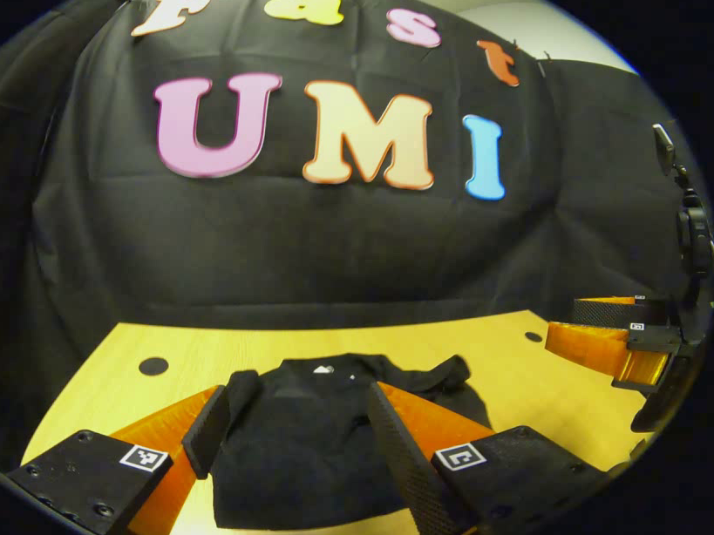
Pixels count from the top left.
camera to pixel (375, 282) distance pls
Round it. 0.71 meters, roughly.
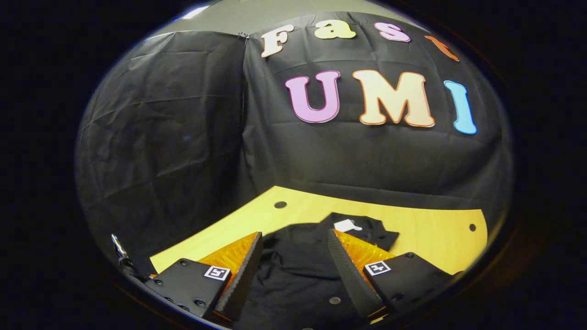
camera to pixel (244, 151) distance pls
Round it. 0.91 meters, roughly.
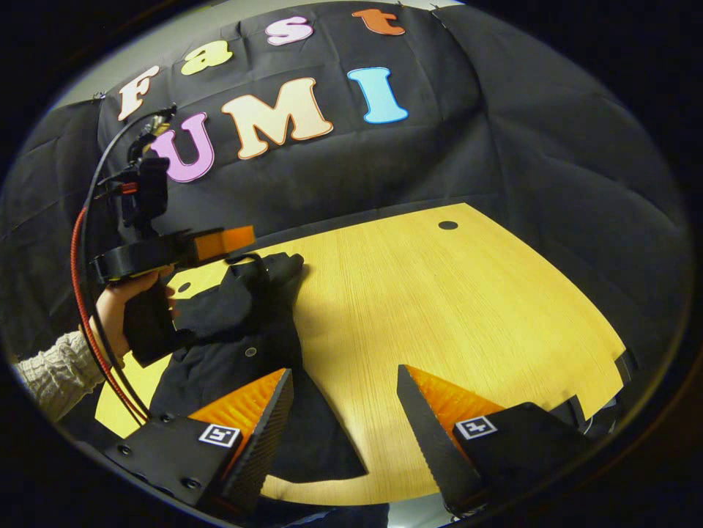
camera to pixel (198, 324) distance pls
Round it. 0.38 meters, roughly.
